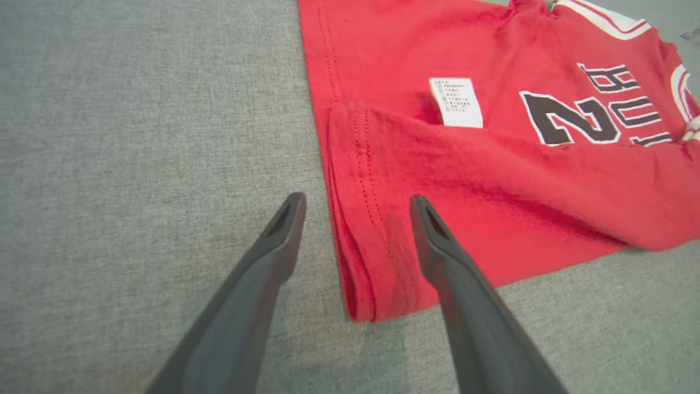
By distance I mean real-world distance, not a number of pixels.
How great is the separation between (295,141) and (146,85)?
7.3 cm

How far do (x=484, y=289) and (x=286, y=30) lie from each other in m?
0.162

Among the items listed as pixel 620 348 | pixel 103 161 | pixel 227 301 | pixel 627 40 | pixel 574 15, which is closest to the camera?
pixel 227 301

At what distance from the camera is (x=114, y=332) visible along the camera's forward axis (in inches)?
3.41

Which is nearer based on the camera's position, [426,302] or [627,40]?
[426,302]

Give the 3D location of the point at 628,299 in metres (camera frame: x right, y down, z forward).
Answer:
(0.157, 0.062, 0.140)

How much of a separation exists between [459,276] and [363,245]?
4.7 cm

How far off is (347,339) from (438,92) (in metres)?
0.123

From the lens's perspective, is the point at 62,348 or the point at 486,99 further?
the point at 486,99

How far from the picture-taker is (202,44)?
13.6 cm

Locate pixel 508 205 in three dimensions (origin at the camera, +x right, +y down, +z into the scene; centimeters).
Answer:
(8.5, 0.9, 14.1)

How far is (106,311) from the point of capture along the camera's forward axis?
0.088m

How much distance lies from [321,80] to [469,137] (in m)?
0.082

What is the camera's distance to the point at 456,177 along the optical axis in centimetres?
13.3

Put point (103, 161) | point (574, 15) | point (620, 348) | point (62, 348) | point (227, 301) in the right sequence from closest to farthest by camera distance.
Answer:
point (227, 301)
point (62, 348)
point (103, 161)
point (620, 348)
point (574, 15)

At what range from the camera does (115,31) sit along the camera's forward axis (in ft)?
0.420

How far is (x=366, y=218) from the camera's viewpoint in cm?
12.0

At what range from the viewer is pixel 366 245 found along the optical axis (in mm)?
113

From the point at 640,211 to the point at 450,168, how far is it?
0.136m

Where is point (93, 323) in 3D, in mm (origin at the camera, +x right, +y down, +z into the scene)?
(-87, 46, 86)

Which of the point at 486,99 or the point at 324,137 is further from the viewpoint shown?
the point at 486,99

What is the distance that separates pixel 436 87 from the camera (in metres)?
0.139

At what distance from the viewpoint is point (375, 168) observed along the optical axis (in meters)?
0.130
